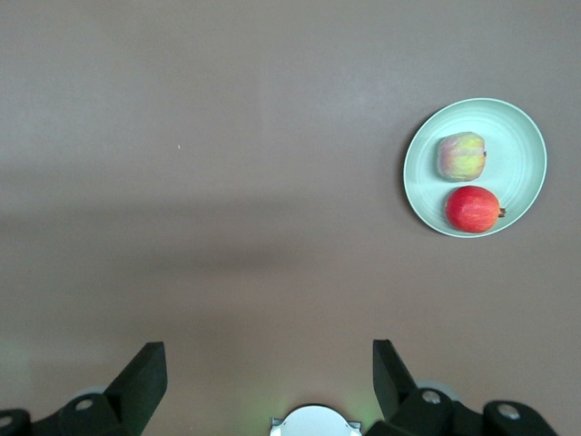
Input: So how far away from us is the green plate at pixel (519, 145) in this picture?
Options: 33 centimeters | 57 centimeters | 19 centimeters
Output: 57 centimeters
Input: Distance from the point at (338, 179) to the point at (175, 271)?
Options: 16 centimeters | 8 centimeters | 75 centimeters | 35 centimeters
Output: 35 centimeters
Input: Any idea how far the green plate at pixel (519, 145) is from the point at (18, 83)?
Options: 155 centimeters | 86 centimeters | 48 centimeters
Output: 86 centimeters
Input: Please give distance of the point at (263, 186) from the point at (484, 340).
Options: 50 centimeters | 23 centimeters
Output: 50 centimeters
